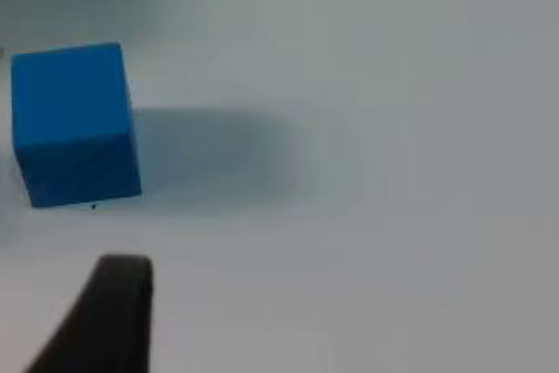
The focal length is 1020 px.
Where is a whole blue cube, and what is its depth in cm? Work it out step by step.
Pixel: (72, 127)
Edges: (62, 49), (82, 202)
Size in the image = sqrt((82 - 62)^2 + (202 - 49)^2) = 154 px
Actual size ≈ 6.9 cm
Depth = focal length * actual size / size in the image = 1020 * 6.9 / 154 = 45.7 cm
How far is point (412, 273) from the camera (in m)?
0.43
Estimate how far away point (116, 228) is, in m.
0.45
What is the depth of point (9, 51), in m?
0.52
